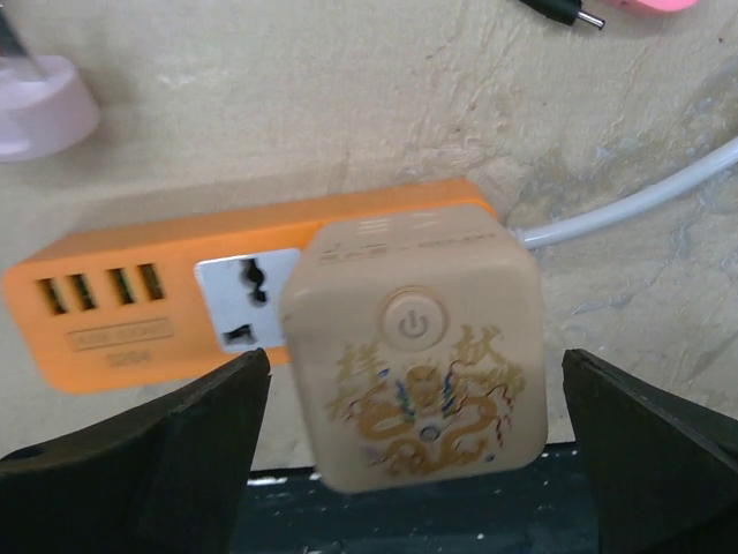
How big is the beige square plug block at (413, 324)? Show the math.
True size ~ 7.0 cm
Edge pixels: (398, 213), (436, 481)
Size in the image = sqrt((436 - 398)**2 + (481 - 213)**2) = 271 px
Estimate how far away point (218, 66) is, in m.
0.165
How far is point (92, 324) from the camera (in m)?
0.159
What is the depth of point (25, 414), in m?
0.202
